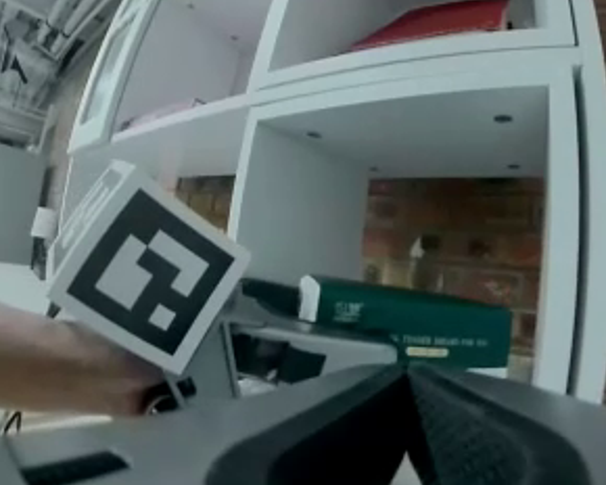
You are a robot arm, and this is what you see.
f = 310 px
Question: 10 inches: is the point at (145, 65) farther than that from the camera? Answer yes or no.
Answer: yes

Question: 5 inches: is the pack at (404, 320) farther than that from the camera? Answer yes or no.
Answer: yes

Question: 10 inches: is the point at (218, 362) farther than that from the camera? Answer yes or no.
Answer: no

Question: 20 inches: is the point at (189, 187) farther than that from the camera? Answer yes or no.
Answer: yes

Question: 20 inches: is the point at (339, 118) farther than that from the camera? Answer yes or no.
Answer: no

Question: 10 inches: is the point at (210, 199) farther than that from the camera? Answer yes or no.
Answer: yes

